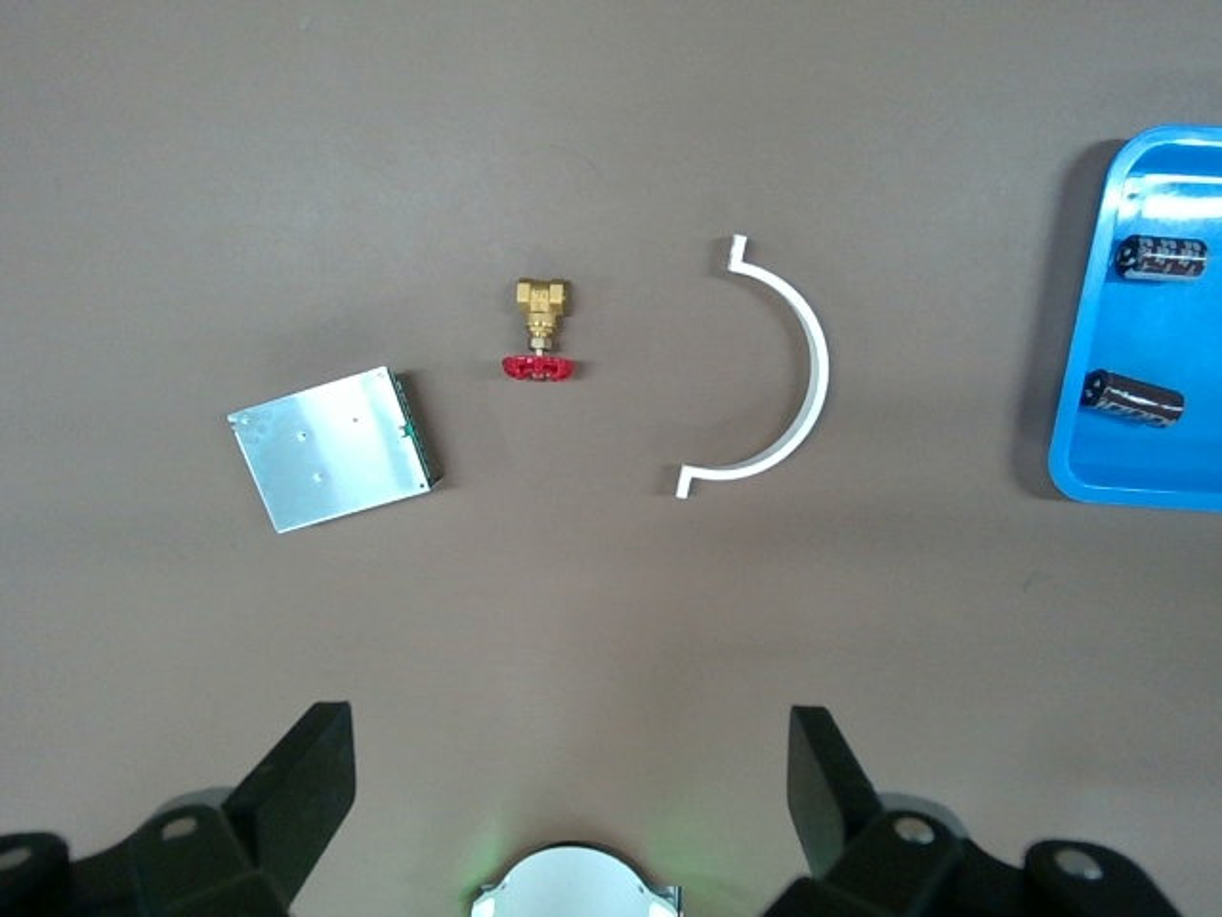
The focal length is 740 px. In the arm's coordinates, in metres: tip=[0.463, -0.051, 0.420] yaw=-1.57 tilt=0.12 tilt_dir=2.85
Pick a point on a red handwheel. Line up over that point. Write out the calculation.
Red handwheel: at (539, 327)
Going straight down, the gripper lands at: (622, 437)
Gap right in the picture ≈ -0.058 m
Gap up in the picture ≈ 0.086 m
Picture right, in the arm's axes = (cos(yaw), sin(yaw)) = (cos(-1.57), sin(-1.57)) = (0.001, -1.000)
Picture up, in the arm's axes = (-sin(yaw), cos(yaw)) = (1.000, 0.001)
Move = gap right × picture right + gap up × picture up = -0.058 × (0.001, -1.000) + 0.086 × (1.000, 0.001) = (0.086, 0.058) m
Target = tip + move = (0.463, -0.051) + (0.086, 0.058) = (0.549, 0.007) m
Length of the move = √(0.086² + 0.058²) = 0.104 m
Lined up already (within 0.02 m)? 0.104 ≥ 0.02, so no
